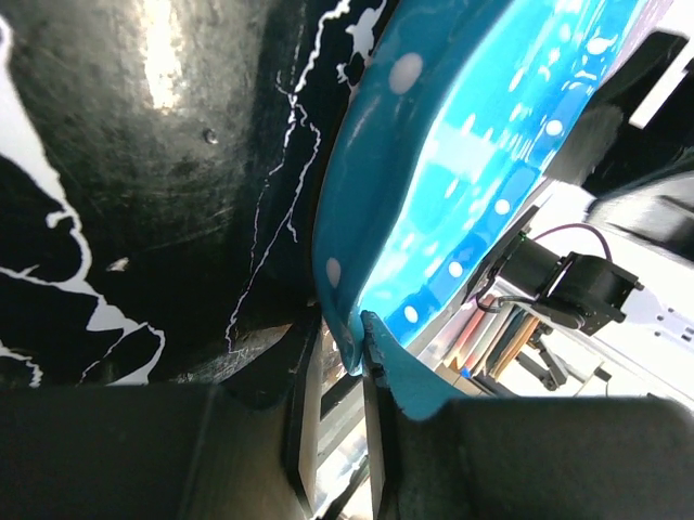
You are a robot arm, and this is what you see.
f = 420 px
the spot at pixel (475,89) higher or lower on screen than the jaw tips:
higher
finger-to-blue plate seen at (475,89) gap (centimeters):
8.8
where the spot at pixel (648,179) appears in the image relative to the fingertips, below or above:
above
